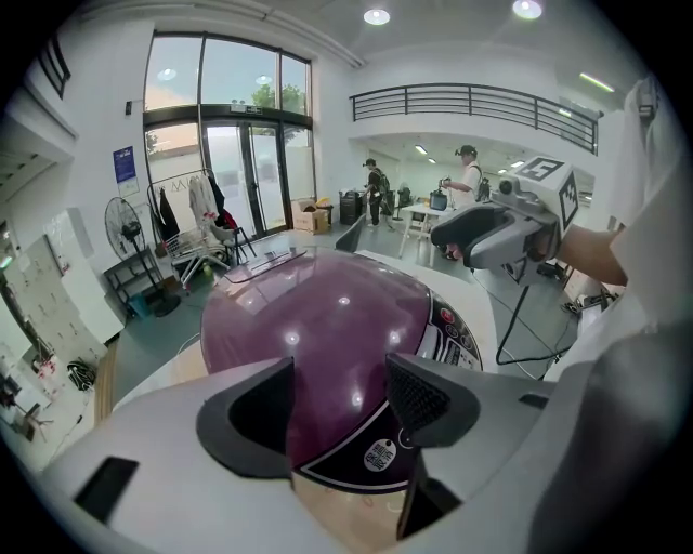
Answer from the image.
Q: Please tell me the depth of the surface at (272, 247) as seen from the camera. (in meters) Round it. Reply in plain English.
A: Estimated at 3.0 m.
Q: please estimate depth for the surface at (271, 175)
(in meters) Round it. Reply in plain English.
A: 3.0 m from the camera.
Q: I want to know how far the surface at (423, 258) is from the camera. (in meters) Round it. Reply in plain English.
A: I'd estimate 2.5 m.
